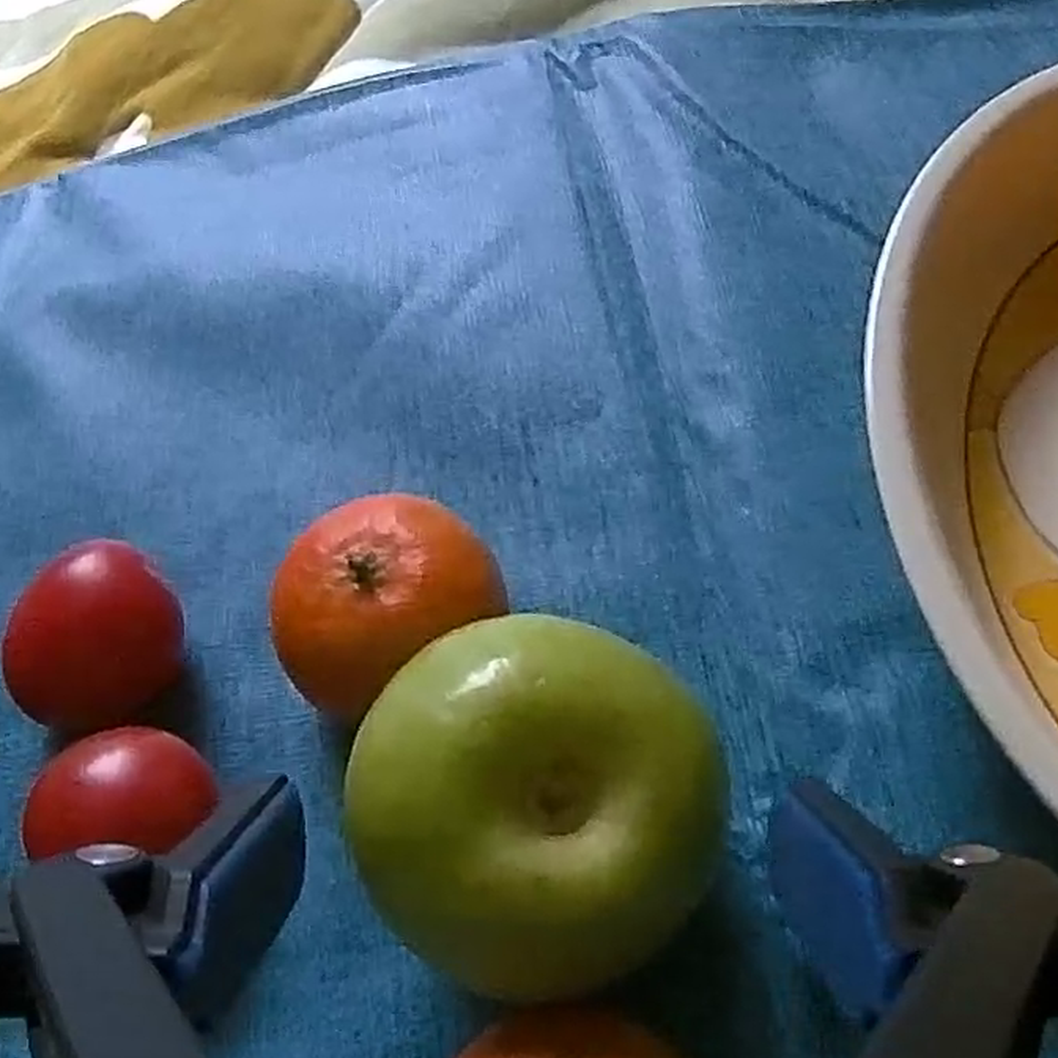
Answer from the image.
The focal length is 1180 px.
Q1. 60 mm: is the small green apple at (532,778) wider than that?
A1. No.

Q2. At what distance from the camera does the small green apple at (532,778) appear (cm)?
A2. The camera sees the small green apple at (532,778) at a depth of 12.6 cm.

